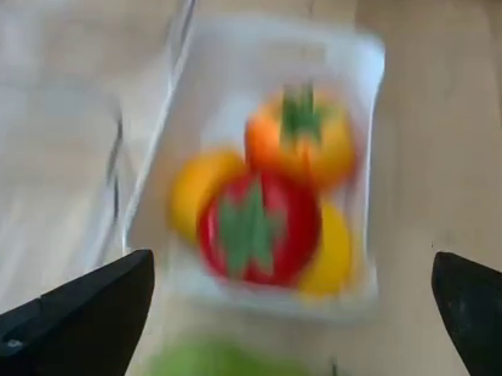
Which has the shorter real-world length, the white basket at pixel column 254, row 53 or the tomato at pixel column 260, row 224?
tomato
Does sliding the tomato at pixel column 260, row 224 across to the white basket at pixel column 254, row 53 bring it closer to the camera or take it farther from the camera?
farther
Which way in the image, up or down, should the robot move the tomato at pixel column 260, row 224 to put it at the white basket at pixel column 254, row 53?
up
